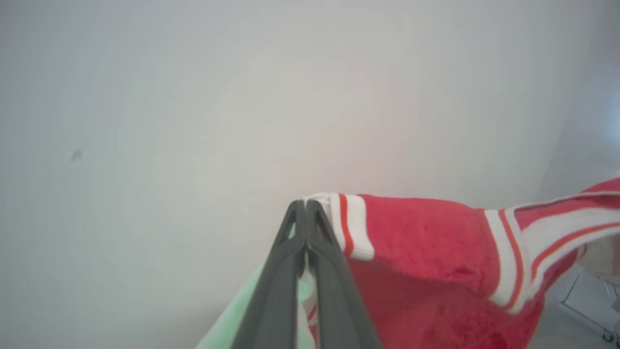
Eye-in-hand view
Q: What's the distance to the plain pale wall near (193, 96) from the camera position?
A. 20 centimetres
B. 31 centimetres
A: A
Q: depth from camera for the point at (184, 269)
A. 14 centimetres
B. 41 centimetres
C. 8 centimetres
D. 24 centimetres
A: D
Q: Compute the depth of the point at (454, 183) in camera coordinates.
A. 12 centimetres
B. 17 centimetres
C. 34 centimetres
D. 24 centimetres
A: C
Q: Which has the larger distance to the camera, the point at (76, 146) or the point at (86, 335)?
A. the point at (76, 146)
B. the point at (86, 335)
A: B
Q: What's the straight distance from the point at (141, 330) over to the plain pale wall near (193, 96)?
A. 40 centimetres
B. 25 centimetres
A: B
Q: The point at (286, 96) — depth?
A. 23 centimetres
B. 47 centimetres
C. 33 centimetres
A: A
